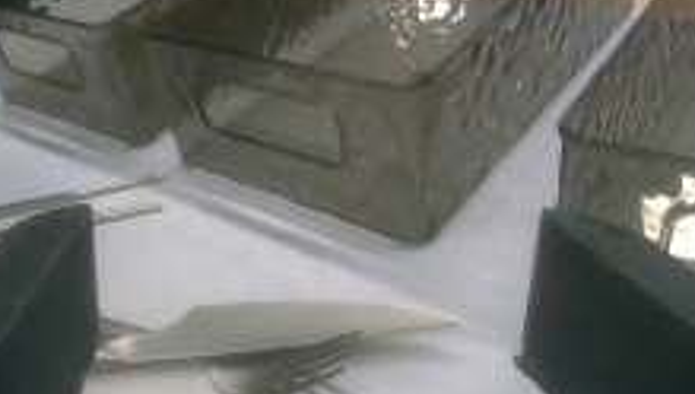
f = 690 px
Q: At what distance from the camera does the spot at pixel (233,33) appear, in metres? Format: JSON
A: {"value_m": 0.376}
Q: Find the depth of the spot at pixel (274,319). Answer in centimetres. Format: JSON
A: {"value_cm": 26.9}
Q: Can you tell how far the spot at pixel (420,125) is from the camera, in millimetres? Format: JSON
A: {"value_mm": 261}
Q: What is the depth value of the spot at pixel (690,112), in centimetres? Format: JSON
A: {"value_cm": 35.5}
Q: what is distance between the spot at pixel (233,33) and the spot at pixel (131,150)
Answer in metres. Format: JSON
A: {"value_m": 0.087}
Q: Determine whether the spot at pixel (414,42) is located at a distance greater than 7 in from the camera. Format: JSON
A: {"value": true}
